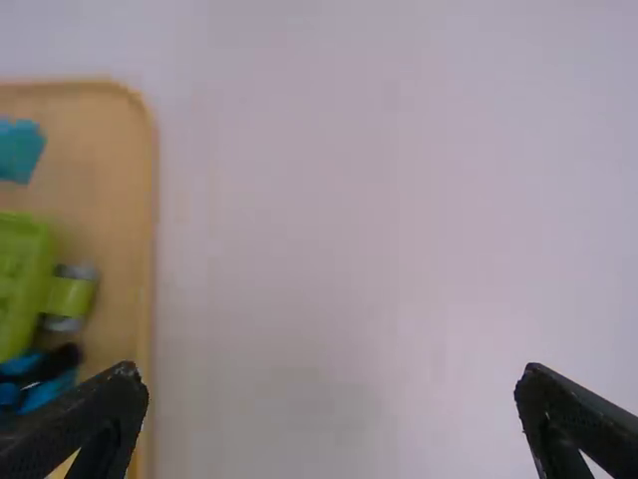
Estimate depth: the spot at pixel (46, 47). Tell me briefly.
The camera sees the spot at pixel (46, 47) at a depth of 9.7 inches.
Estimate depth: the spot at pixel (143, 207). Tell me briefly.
The camera sees the spot at pixel (143, 207) at a depth of 8.7 inches.
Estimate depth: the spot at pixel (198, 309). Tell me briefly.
The camera sees the spot at pixel (198, 309) at a depth of 8.2 inches.
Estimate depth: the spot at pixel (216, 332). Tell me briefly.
The camera sees the spot at pixel (216, 332) at a depth of 8.1 inches.
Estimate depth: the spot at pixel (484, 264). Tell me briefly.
The camera sees the spot at pixel (484, 264) at a depth of 8.9 inches.
